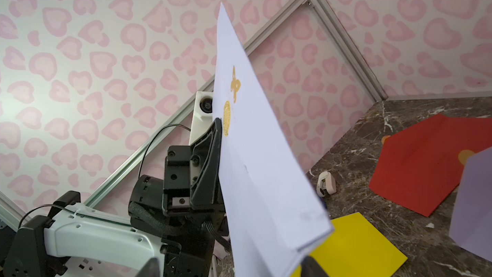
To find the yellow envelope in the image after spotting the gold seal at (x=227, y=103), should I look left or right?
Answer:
right
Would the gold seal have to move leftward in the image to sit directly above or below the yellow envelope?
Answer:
no
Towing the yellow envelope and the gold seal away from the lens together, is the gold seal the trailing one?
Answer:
yes
